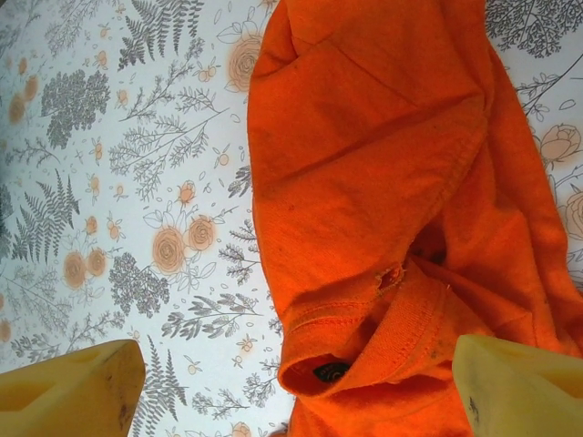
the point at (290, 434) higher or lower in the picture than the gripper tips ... lower
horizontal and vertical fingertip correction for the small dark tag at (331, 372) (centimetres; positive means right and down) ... (2, 8)
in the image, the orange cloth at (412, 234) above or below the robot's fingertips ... above
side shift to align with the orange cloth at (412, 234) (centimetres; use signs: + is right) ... 5
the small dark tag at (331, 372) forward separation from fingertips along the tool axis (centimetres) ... 6
